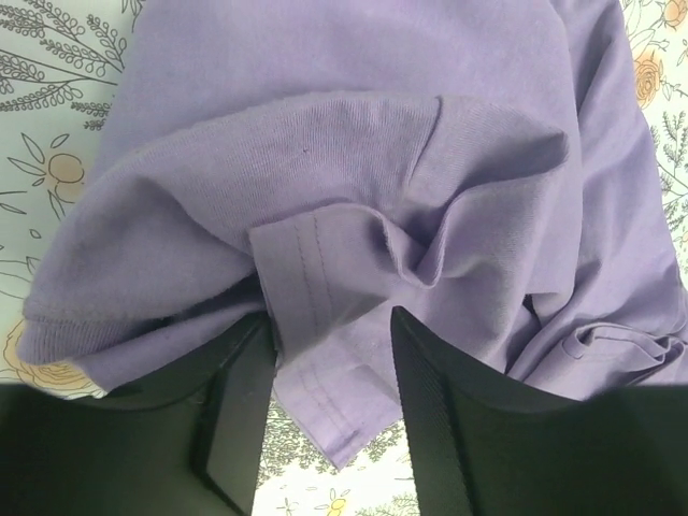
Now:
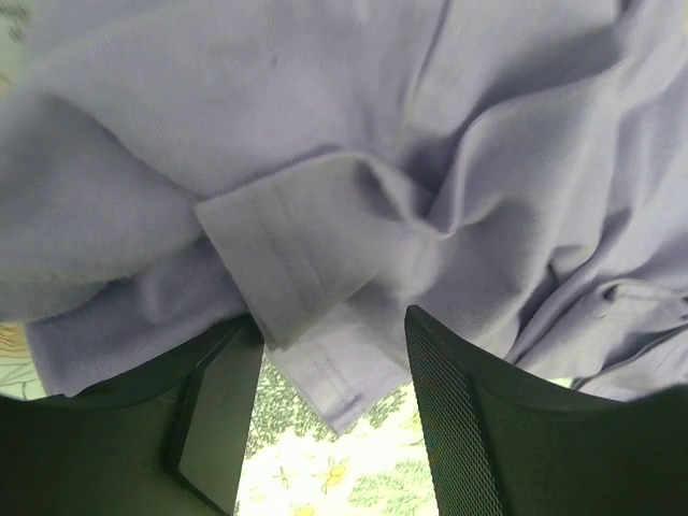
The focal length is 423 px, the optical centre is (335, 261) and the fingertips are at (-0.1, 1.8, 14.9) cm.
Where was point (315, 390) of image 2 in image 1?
[318, 428]
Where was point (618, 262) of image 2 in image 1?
[594, 307]
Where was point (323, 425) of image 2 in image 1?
[324, 458]
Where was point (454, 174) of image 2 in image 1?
[439, 238]
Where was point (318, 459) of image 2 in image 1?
[321, 491]
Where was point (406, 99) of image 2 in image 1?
[405, 179]
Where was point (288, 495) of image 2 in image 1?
out of view
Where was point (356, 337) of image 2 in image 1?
[356, 376]
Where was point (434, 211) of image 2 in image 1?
[422, 265]
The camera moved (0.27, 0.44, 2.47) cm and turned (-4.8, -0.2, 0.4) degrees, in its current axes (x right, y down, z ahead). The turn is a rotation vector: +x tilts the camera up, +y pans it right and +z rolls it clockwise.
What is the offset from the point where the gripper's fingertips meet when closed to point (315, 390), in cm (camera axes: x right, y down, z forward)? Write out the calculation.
In image 1: (318, 428)
Lens distortion: small
Corrected for the turn = (318, 428) rotated by (4.8, 0.2, -0.4) degrees = (321, 388)
Disparity in x = 321 - 315 = 6 px, too small to triangulate
Estimated depth: about 20.7 cm
Right of the camera = (x - centre x) * depth / focal length = (315 - 335) * 20.7 / 423 = -1.0 cm
Down from the camera = (y - centre y) * depth / focal length = (390 - 261) * 20.7 / 423 = 6.3 cm
From the fingertips = (right, down, depth) - fingertips = (-1.0, 6.3, 20.7) - (-0.1, 1.8, 14.9) = (-0.9, 4.5, 5.8) cm
Is that point where the fingertips would close? no
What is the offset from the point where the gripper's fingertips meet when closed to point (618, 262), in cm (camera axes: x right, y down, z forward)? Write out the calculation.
In image 1: (594, 307)
Lens distortion: small
Corrected for the turn = (594, 307) rotated by (4.8, 0.2, -0.4) degrees = (595, 270)
Disparity in x = 595 - 618 = -23 px
Pixels from centre = 595 - 335 = 260 px
Depth = (focal length * move right - pixels from centre * move ahead) / disparity = (423 * 0.27 - 260 * 2.47) / (-23) = (114.21 - 642.2) / (-23) = -527.99 / (-23) = 23.0 cm
Right of the camera: about 15.6 cm
Down from the camera: about 0.0 cm
From the fingertips = (right, down, depth) - fingertips = (15.6, 0.0, 23.0) - (-0.1, 1.8, 14.9) = (15.7, -1.8, 8.1) cm
Is that point where the fingertips would close? no
